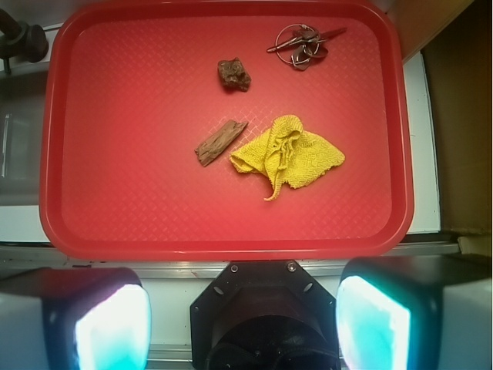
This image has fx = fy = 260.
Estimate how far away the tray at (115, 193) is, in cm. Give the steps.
True size ≈ 40.6 cm
Opposite edges: (44, 130), (408, 130)
Size in pixels = 408 - 44 = 364 px
Depth = focal length × true size / size in pixels = 260 × 40.6 / 364 = 29.0 cm
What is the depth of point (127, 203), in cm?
28.0
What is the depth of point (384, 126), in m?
0.284
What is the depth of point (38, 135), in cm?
29.9
